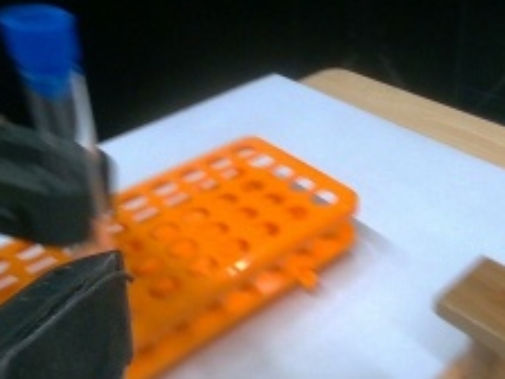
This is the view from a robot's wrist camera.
To grasp the blue cap located at <37, 25>, the gripper must open about 0.7 inches.
Between the blue cap located at <37, 25> and the orange rack, the greater distance from the camera belongs to the orange rack.
